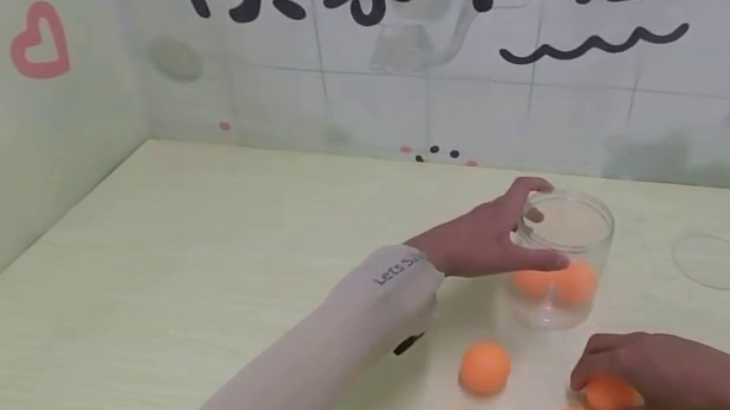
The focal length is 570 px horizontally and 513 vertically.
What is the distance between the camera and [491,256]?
438 millimetres

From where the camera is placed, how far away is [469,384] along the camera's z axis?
1.576 ft

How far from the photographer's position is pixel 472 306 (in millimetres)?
549

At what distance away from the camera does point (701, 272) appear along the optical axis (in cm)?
55.0

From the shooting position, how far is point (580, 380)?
1.486ft

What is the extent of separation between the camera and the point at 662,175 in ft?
2.17

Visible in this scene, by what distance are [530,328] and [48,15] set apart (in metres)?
0.55

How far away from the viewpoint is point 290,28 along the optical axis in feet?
2.06

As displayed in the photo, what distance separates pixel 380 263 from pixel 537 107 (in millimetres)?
343

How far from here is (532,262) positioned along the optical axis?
44.2cm

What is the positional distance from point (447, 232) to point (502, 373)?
0.14m

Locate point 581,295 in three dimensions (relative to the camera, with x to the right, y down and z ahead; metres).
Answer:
(0.200, 0.095, 0.520)

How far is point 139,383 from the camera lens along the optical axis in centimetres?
52.9

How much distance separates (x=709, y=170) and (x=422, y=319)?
0.46 m

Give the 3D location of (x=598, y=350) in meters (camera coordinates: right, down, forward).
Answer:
(0.178, 0.125, 0.433)

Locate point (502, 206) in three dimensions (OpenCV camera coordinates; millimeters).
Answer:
(114, 3, 474)
